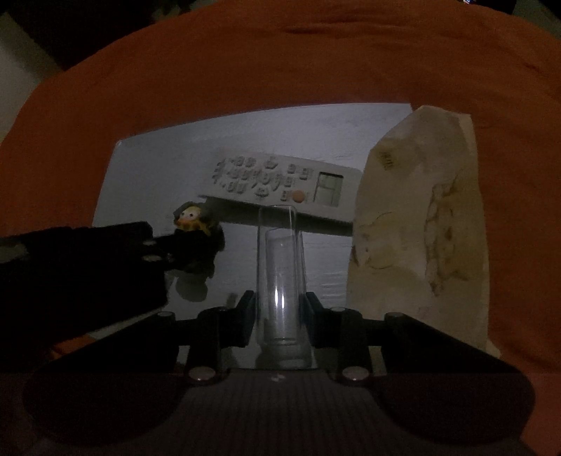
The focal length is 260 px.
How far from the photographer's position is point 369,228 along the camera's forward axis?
0.15 m

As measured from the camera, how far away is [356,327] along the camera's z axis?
86 mm

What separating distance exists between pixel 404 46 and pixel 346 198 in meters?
0.26

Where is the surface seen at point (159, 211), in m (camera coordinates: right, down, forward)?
(-0.117, -0.029, 0.223)

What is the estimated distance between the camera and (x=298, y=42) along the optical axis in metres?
0.27

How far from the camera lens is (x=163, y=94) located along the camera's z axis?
0.29 meters

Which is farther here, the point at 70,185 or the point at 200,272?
the point at 70,185

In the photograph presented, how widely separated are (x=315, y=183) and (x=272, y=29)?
29.3cm

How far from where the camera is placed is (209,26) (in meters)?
0.32

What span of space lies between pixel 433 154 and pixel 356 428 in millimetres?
130

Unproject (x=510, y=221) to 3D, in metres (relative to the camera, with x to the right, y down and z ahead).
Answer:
(0.214, -0.020, 0.180)

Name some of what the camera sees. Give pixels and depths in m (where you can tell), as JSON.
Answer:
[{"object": "remote", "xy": [280, 179], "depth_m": 0.183}, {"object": "white tray", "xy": [147, 165], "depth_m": 0.241}, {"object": "cream pouch", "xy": [417, 224]}, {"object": "clear glass tube", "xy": [280, 277]}]

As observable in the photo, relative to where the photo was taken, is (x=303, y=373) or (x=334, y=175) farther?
(x=334, y=175)

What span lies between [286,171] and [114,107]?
33.5cm

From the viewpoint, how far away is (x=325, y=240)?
0.19m

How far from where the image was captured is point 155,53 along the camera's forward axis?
1.069ft

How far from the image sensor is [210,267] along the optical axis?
20.0 centimetres

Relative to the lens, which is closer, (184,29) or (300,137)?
(300,137)
